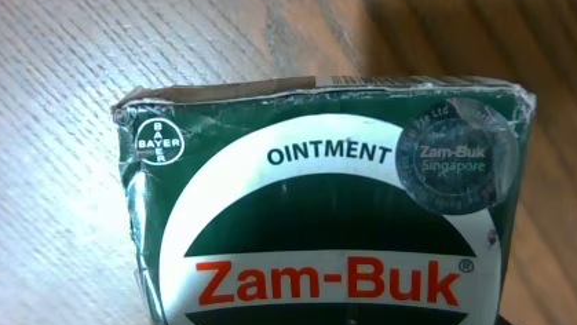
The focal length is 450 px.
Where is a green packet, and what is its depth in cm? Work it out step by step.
Position in the image: (322, 189)
Opposite edges: (137, 252), (507, 252)
Apparent size = 507 - 137 = 370 px
Physical size: about 5.7 cm
Depth = focal length * physical size / apparent size = 450 * 5.7 / 370 = 6.9 cm
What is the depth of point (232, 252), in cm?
6.7
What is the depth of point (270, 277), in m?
0.068
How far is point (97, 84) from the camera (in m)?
0.161
